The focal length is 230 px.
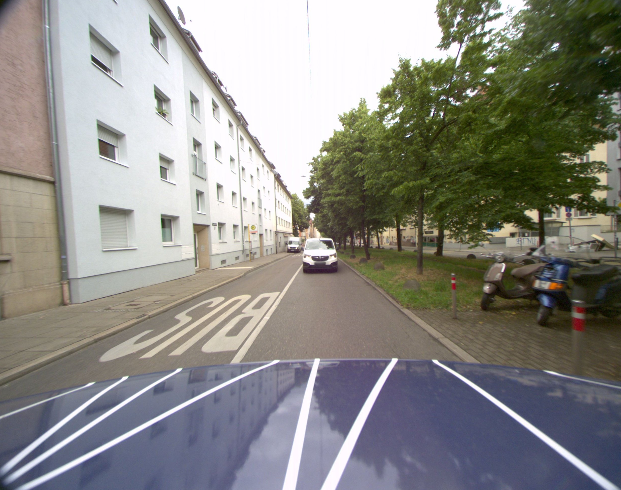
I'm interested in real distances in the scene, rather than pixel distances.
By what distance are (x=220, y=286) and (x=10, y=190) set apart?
6052 mm

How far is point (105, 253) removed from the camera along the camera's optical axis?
747 centimetres

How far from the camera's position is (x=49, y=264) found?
20.9 feet

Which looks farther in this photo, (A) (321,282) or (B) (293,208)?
(B) (293,208)

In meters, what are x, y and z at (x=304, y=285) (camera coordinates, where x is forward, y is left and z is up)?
(8.99, 0.21, -1.57)

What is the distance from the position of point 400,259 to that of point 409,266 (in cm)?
319

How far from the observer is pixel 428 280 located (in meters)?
7.59

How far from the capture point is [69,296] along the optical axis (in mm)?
6630

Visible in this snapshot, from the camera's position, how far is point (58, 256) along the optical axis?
6410mm

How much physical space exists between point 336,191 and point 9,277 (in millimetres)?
12688

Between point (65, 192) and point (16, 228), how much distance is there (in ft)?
4.39

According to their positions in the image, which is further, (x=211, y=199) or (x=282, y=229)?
(x=282, y=229)

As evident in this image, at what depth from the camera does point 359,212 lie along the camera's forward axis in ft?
51.5

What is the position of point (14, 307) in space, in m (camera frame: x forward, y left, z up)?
(5.57, 6.87, -1.46)

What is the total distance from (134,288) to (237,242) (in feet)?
35.4

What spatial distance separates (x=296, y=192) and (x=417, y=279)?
55045 mm

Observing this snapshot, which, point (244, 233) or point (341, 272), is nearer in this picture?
point (341, 272)

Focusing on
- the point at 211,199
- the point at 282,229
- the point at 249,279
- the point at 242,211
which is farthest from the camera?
the point at 282,229

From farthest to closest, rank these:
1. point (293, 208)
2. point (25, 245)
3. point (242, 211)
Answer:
point (293, 208), point (242, 211), point (25, 245)

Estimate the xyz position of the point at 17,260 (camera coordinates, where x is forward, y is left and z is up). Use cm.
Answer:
(572, 699, -37)

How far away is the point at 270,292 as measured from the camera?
816 cm

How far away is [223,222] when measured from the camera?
54.4 feet

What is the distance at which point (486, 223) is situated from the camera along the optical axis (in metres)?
5.80
